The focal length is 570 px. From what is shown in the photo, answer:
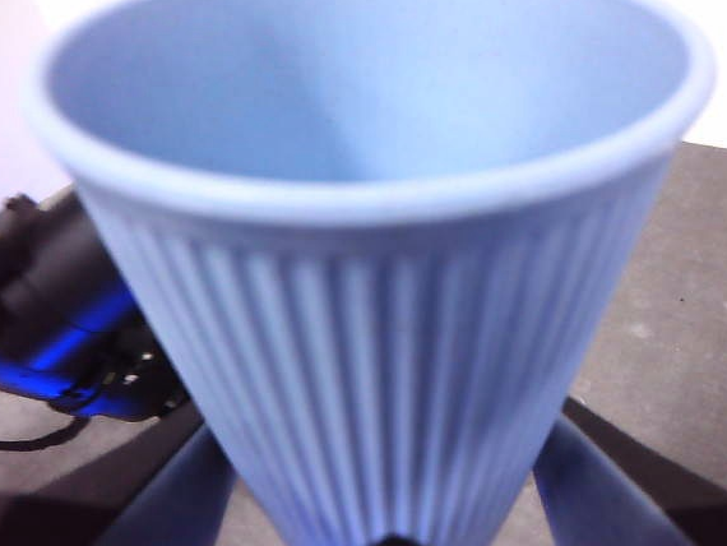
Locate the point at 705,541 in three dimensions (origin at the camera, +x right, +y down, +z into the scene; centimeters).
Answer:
(4.0, 3.1, 6.5)

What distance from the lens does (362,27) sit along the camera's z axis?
0.100 metres

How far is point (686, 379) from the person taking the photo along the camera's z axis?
46.3 cm

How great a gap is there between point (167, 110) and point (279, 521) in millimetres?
69

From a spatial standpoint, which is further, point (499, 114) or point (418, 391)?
point (499, 114)

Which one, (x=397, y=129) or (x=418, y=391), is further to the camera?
(x=397, y=129)

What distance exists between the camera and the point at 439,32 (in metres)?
0.098

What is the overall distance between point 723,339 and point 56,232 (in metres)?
0.507

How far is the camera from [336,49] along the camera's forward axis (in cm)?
10.2

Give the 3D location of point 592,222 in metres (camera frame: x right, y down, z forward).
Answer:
(0.021, -0.005, 0.051)

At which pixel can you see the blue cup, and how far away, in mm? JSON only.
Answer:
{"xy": [376, 268], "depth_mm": 49}

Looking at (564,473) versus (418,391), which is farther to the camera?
(564,473)

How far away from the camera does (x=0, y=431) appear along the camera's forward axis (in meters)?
0.532

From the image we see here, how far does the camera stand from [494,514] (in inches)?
3.74

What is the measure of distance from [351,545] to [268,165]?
0.217ft

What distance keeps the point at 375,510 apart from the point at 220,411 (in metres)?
0.026

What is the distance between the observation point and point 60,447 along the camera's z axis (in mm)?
511

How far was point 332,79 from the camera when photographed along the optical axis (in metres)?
0.105
